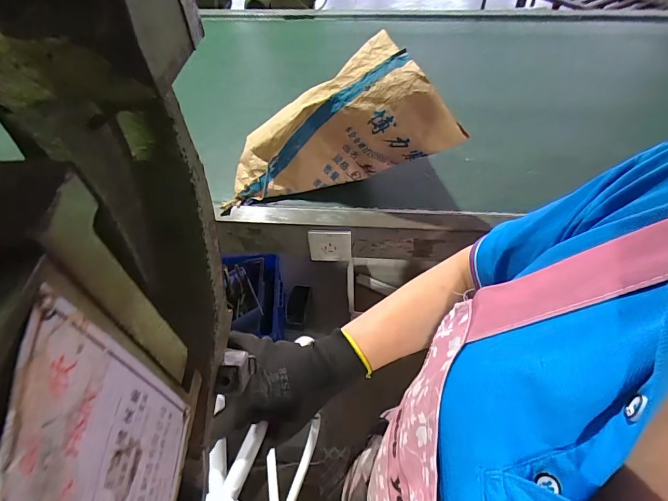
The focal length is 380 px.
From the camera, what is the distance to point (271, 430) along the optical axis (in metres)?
0.371

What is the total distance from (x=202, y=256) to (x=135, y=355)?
0.067m

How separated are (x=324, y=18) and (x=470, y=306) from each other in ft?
5.511

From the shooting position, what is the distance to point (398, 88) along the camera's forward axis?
694 millimetres

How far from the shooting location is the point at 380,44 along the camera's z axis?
0.777 meters

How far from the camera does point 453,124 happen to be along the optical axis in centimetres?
69.2

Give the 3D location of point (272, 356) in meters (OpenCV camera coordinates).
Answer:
(-0.062, 0.107, 0.384)

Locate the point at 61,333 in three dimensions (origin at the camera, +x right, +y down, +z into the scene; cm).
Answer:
(-6.9, 2.1, 9.6)

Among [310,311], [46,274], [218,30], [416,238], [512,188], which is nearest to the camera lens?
[46,274]

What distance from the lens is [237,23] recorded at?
4.262 feet

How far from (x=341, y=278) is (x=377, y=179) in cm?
96.4

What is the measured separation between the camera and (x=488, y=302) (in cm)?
23.9

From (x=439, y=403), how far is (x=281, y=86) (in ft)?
4.461

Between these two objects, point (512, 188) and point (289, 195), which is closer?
point (289, 195)

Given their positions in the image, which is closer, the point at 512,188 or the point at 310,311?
the point at 512,188

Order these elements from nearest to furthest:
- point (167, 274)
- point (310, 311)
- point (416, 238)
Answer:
point (167, 274) → point (416, 238) → point (310, 311)

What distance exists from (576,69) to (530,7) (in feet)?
4.553

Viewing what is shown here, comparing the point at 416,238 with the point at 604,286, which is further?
the point at 416,238

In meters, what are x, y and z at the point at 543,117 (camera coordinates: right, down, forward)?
(0.684, -0.432, 1.239)

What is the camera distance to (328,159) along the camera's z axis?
82.4 centimetres

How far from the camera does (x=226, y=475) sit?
1.158 ft

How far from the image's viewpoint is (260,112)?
1.205 meters

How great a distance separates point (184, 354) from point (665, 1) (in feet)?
9.630
